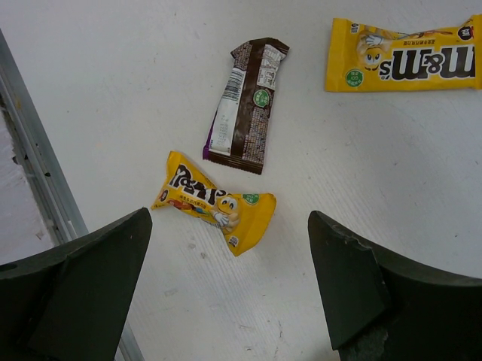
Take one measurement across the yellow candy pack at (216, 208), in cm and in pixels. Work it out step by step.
Physical span ~ 10.9 cm
Endpoints: (163, 185), (265, 230)
Span in pixels = sqrt((265 - 163)**2 + (230 - 185)**2) = 111 px
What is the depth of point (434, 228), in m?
0.265
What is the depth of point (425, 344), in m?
0.061
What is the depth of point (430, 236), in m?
0.265
